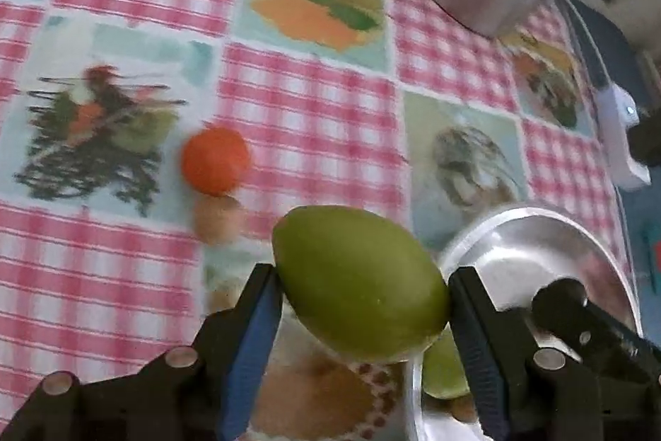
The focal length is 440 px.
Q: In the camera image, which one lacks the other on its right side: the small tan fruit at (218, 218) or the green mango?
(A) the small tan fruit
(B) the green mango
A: B
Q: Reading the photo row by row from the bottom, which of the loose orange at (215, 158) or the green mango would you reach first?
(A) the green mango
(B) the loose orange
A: A
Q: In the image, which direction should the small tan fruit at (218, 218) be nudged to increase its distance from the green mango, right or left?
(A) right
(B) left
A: B
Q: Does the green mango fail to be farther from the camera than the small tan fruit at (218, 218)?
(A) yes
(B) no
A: A
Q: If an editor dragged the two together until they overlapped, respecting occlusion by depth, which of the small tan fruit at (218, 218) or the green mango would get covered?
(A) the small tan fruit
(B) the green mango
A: A
